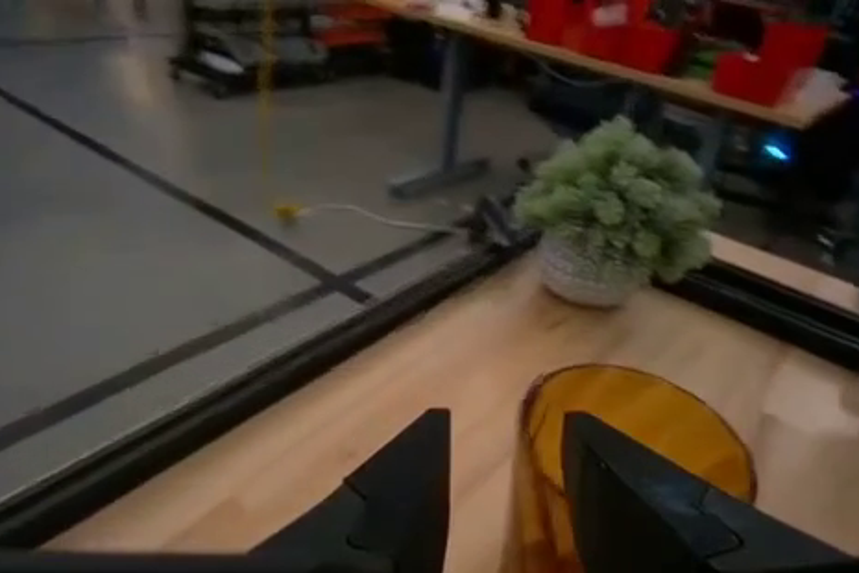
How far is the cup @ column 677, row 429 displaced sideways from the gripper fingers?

Right: 78 millimetres.

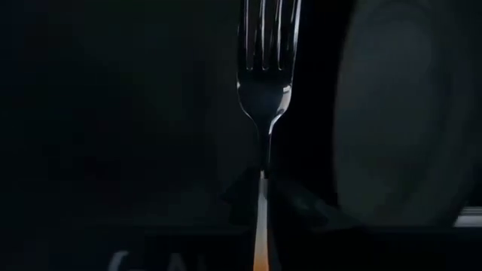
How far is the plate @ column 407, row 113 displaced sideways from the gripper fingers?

Right: 151 millimetres.

